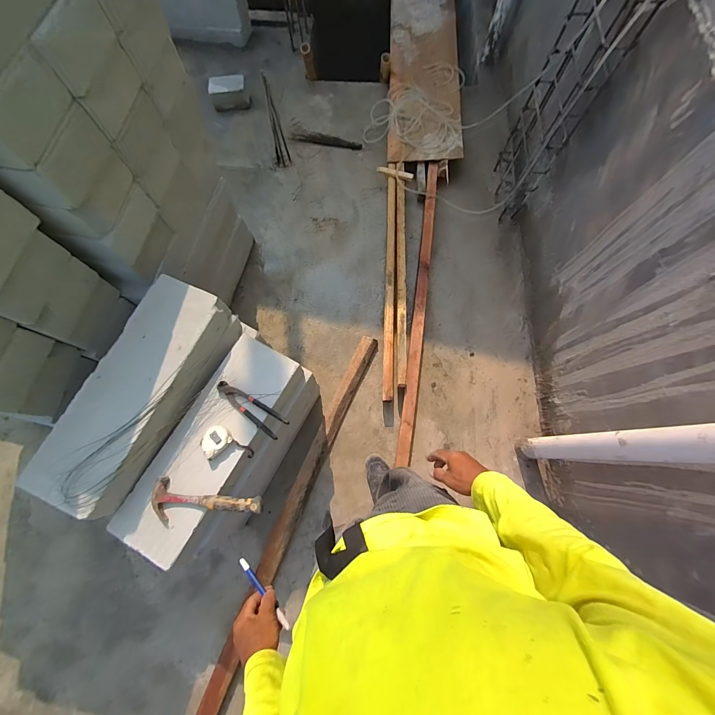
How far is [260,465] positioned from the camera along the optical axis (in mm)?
974

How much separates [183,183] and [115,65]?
0.333m

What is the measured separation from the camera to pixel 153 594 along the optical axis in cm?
123.2

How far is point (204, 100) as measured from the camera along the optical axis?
1918 mm

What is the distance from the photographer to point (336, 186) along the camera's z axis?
1763mm

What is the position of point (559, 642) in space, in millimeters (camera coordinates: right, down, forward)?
(117, 164, 185)

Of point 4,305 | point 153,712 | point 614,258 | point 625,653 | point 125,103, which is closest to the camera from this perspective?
point 625,653

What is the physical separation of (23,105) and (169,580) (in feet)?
4.876

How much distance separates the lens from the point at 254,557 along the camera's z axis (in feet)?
4.104

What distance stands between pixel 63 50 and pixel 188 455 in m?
0.917

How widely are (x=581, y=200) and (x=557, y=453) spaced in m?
0.898

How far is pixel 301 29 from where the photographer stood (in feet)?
6.812

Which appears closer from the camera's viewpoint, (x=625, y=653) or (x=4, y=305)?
(x=625, y=653)

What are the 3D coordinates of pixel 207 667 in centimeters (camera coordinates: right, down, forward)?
(-56.5, 116.9, 120.9)

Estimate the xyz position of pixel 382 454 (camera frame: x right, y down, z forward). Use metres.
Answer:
(0.106, 0.411, 1.359)

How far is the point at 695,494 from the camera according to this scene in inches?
28.14

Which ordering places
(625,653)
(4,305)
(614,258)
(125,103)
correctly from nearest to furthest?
(625,653)
(4,305)
(125,103)
(614,258)

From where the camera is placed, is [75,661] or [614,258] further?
[75,661]

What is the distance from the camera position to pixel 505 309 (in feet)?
5.048

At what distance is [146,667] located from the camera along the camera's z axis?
1196 millimetres

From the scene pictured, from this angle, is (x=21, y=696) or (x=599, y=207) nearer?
(x=599, y=207)

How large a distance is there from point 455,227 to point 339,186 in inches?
26.33

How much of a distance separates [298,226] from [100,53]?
1018 millimetres
